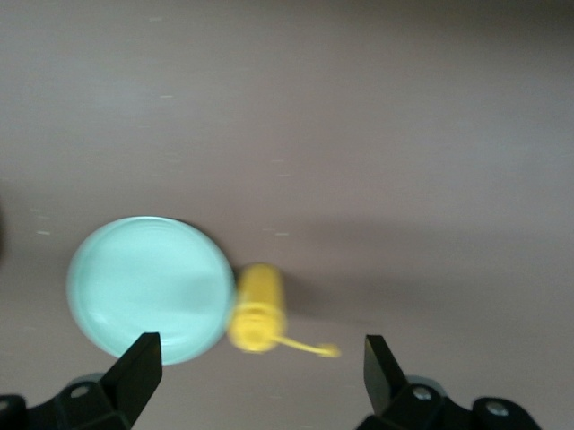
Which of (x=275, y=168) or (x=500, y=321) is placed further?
(x=500, y=321)

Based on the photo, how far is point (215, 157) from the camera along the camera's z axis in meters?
0.439

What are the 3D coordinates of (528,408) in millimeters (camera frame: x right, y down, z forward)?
(365, 294, 525)

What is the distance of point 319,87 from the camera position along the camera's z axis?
43.2cm

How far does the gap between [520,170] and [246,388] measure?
0.486m

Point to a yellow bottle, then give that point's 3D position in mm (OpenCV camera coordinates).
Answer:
[257, 307], at (-30, 87, 330)

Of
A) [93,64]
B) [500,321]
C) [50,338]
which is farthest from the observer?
[500,321]

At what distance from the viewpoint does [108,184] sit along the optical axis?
0.438 meters

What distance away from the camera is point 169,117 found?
1.406 feet

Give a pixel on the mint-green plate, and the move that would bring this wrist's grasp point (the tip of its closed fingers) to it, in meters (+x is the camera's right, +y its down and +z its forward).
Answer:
[150,287], offset (-0.173, 0.034, 0.293)

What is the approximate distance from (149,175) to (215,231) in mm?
110

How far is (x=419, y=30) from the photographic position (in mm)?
428

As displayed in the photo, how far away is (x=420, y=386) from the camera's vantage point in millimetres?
108

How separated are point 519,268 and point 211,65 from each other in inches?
19.63

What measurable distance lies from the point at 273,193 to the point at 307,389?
288 millimetres

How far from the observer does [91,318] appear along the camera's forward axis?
0.446 metres

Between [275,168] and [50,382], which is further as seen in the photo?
[50,382]

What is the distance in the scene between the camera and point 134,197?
44.2 cm

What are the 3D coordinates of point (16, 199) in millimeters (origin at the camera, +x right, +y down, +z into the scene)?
(-345, -22, 435)
